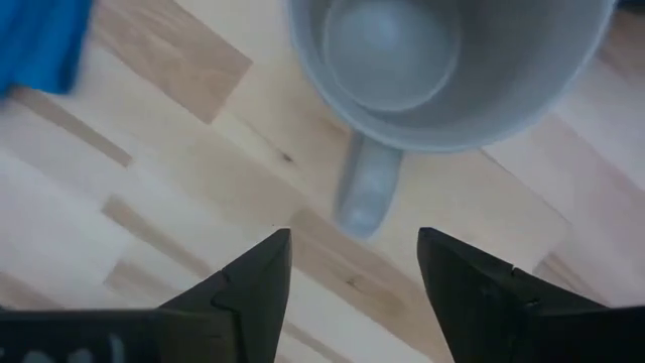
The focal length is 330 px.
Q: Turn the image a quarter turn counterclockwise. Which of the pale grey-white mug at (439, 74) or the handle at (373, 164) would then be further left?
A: the pale grey-white mug
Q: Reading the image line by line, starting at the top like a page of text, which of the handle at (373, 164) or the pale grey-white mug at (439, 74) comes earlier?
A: the pale grey-white mug
